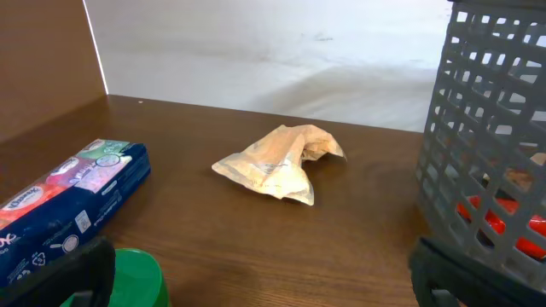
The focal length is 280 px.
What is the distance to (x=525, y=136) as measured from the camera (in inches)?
7.39

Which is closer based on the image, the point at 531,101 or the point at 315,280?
the point at 531,101

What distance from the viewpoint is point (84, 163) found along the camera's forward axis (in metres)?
0.34

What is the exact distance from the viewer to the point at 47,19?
20.92 inches

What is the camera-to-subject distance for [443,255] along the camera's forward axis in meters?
0.08

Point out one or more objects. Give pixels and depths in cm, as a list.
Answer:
- basket (495,128): 21.7 cm

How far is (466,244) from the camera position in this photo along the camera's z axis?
10.16 inches

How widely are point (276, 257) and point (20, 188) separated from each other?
0.36 meters

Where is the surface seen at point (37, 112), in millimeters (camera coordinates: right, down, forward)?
(-460, -80, 532)

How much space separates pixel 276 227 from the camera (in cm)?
33.8

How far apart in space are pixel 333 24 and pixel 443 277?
534 millimetres

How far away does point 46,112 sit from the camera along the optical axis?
551 millimetres

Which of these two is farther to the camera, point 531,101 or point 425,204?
point 425,204

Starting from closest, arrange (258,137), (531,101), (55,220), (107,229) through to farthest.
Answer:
(531,101) < (55,220) < (107,229) < (258,137)

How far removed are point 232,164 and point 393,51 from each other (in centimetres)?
38.1

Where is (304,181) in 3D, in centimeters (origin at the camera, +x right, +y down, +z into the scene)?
(4.1, 3.6, 36.9)

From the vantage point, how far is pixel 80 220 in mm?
282

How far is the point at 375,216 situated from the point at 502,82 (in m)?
0.21
